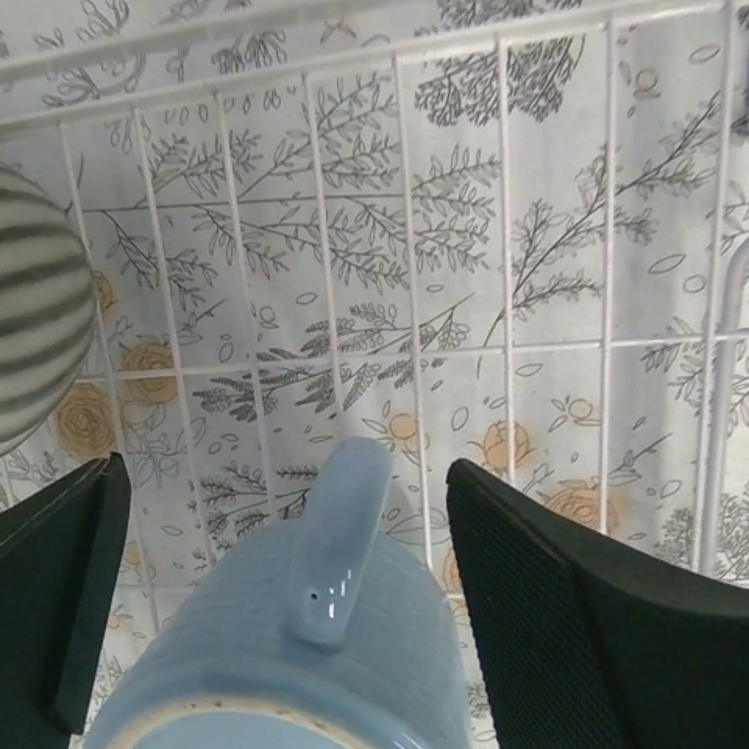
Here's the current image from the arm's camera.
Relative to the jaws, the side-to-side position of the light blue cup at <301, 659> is 0.4 cm to the right.
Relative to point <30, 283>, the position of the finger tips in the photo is lower.
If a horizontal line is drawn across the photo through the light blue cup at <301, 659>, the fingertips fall above it.
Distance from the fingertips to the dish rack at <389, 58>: 14.9 cm.
